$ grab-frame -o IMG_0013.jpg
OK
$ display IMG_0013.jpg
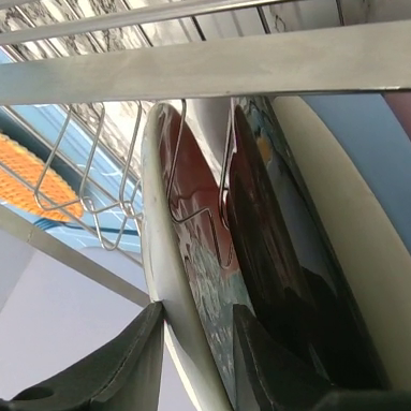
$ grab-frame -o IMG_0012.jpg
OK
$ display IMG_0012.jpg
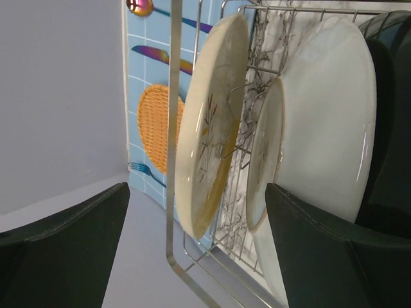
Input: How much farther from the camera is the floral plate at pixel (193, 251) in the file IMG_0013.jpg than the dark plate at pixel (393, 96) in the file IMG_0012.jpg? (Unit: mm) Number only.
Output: 44
